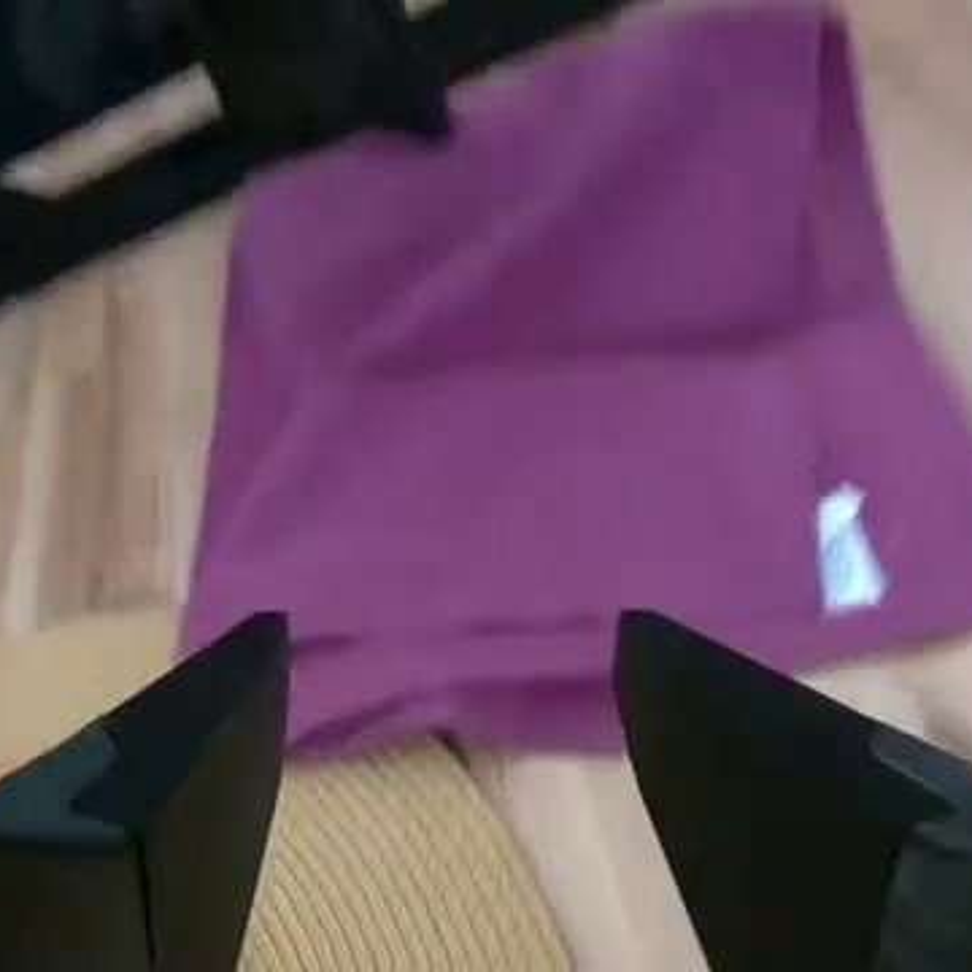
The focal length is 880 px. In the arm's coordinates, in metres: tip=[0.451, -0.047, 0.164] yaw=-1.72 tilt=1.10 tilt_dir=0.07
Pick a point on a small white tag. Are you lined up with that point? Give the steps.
Small white tag: at (851, 576)
Spot straight below the gripper: (646, 936)
Gap right in the picture ≈ 0.078 m
Gap up in the picture ≈ 0.089 m
Picture right, in the arm's axes = (cos(yaw), sin(yaw)) = (cos(-1.72), sin(-1.72)) = (-0.149, -0.989)
Picture up, in the arm's axes = (-sin(yaw), cos(yaw)) = (0.989, -0.149)
Move = gap right × picture right + gap up × picture up = 0.078 × (-0.149, -0.989) + 0.089 × (0.989, -0.149) = (0.076, -0.090) m
Target = tip + move = (0.451, -0.047) + (0.076, -0.090) = (0.527, -0.137) m
Distance to move = √(0.076² + (-0.090)²) = 0.118 m
Lined up (within 0.02 m)? 0.118 ≥ 0.02, so no
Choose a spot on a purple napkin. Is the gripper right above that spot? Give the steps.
Purple napkin: at (573, 355)
Spot straight below the gripper: (646, 936)
Gap right in the picture ≈ 0.015 m (measured in the arm's xy plane; from this camera angle, the point appears left of the landing spot)
Gap up in the picture ≈ 0.198 m
Picture right, in the arm's axes = (cos(yaw), sin(yaw)) = (cos(-1.72), sin(-1.72)) = (-0.149, -0.989)
Picture up, in the arm's axes = (-sin(yaw), cos(yaw)) = (0.989, -0.149)
Move = gap right × picture right + gap up × picture up = 0.015 × (-0.149, -0.989) + 0.198 × (0.989, -0.149) = (0.194, -0.044) m
Target = tip + move = (0.451, -0.047) + (0.194, -0.044) = (0.645, -0.091) m
Distance to move = √(0.194² + (-0.044)²) = 0.199 m
Lined up (within 0.02 m)? 0.199 ≥ 0.02, so no
